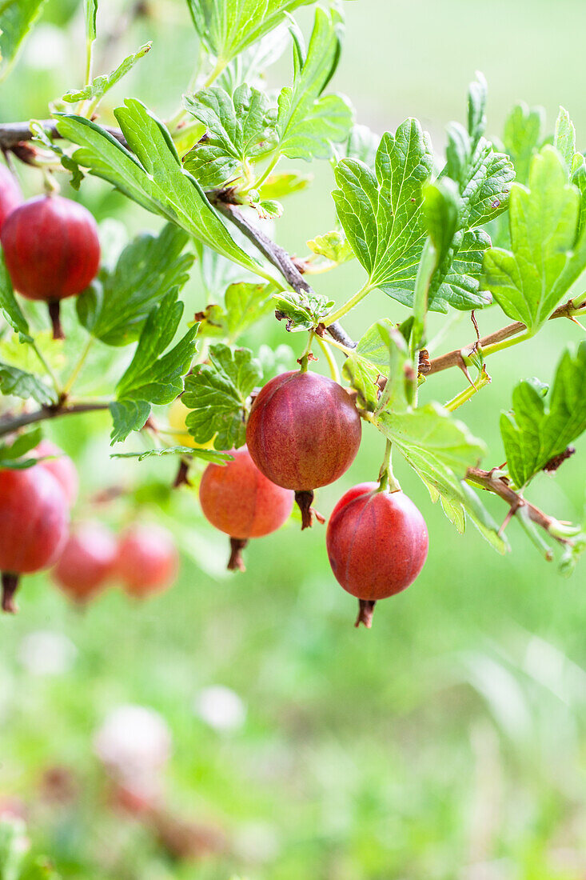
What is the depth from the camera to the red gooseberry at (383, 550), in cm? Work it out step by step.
Opposite edges: (370, 490), (369, 627)
Actual size across the line of sight ≈ 2.4 cm
Apparent size = √((370 − 369)² + (627 − 490)²) = 137 px
Focal length ≈ 2280 px
Distance from the camera = focal length × actual size / apparent size = 2280 × 2.4 / 137 = 39.9 cm
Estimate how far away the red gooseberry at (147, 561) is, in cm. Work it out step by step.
Opposite edges: (146, 524), (146, 596)
Actual size across the line of sight ≈ 2.1 cm
Apparent size = 596 − 524 = 72 px
Distance from the camera = focal length × actual size / apparent size = 2280 × 2.1 / 72 = 66.5 cm
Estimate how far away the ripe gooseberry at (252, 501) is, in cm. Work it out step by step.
Opposite edges: (293, 496), (227, 563)
Actual size across the line of sight ≈ 1.7 cm
Apparent size = √((293 − 227)² + (563 − 496)²) = 94 px
Distance from the camera = focal length × actual size / apparent size = 2280 × 1.7 / 94 = 41.2 cm
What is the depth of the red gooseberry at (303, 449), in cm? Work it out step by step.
Opposite edges: (302, 370), (302, 529)
Actual size across the line of sight ≈ 2.7 cm
Apparent size = 529 − 370 = 159 px
Distance from the camera = focal length × actual size / apparent size = 2280 × 2.7 / 159 = 38.7 cm
